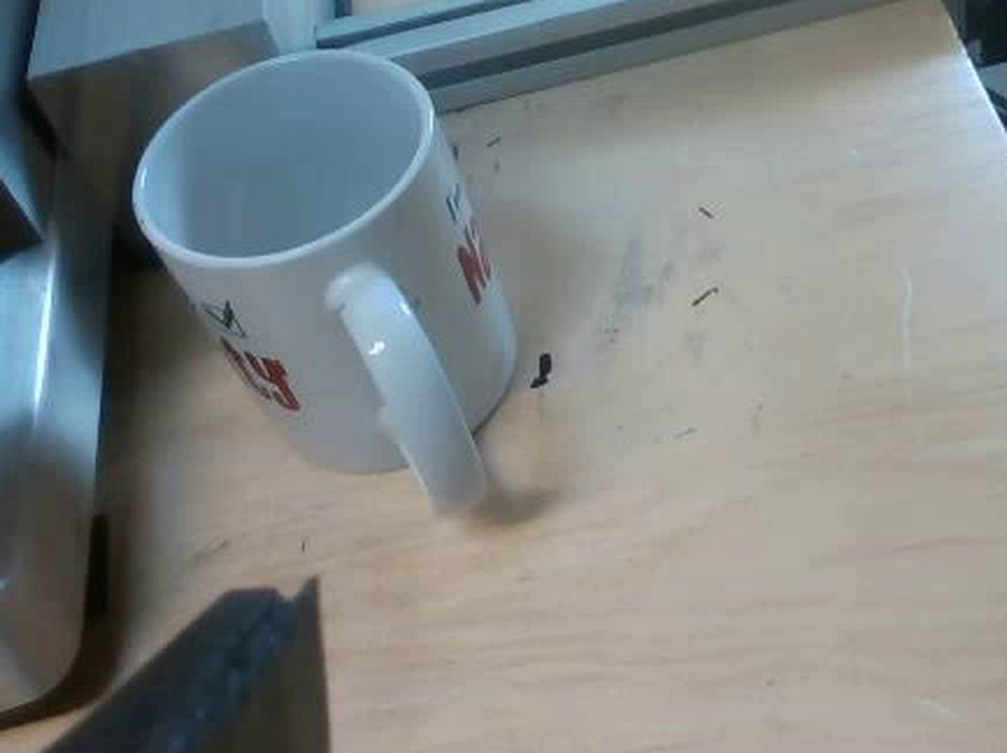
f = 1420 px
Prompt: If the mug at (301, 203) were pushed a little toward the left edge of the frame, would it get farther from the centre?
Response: yes

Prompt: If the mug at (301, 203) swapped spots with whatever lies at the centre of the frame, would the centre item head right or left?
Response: left

